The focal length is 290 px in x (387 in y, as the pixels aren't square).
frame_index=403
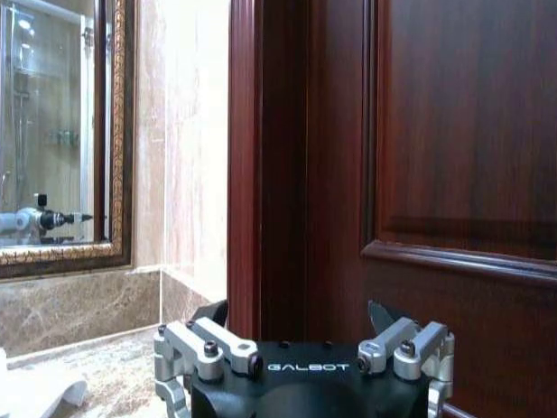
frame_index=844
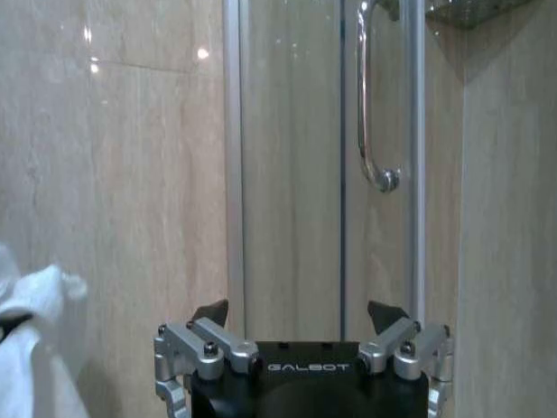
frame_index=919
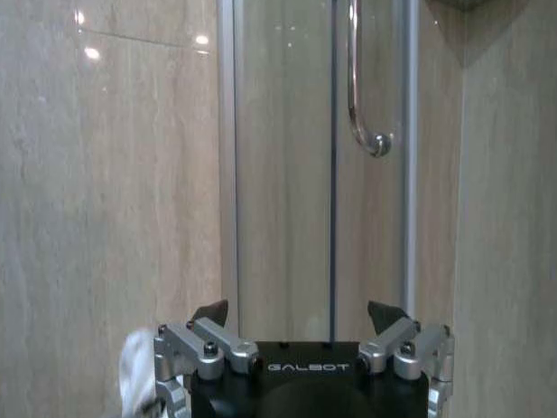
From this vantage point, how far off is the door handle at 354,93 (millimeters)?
The depth is 285 millimeters.
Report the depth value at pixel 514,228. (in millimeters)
Pixel 514,228 sits about 909 millimeters away.
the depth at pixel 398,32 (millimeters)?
Roughly 287 millimeters from the viewpoint.
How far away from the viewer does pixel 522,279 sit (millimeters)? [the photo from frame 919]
894 millimeters.
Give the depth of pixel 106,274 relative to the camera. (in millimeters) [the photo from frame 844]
597 millimeters.
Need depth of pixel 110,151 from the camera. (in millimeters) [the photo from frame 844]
Roughly 591 millimeters.
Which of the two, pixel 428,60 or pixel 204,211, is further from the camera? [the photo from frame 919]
It's pixel 428,60.
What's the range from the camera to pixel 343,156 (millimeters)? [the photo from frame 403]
It's 463 millimeters away.
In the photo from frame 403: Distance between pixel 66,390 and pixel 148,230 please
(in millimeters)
369 millimeters
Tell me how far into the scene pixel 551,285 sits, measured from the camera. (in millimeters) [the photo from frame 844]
It's 837 millimeters away.
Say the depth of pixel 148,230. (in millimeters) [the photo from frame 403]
Maybe 802 millimeters.
